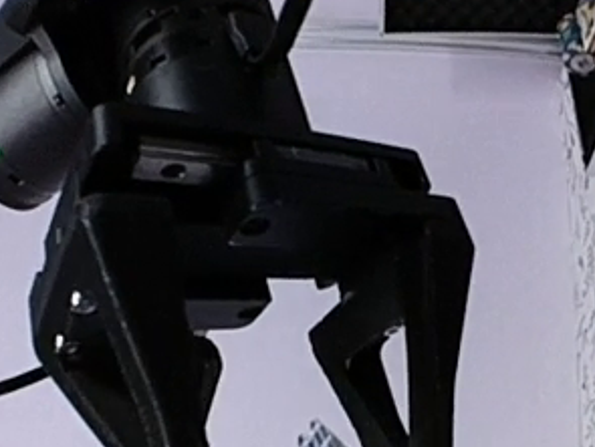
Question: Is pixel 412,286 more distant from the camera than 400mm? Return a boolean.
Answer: false

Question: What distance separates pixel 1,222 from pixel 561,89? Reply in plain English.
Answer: The direct distance between pixel 1,222 and pixel 561,89 works out to 765mm.

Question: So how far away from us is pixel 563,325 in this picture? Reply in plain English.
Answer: The camera sees pixel 563,325 at a depth of 737mm.

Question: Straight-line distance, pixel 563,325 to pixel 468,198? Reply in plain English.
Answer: The distance from pixel 563,325 to pixel 468,198 is 192mm.

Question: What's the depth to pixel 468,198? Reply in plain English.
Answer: The distance from the camera to pixel 468,198 is 817mm.

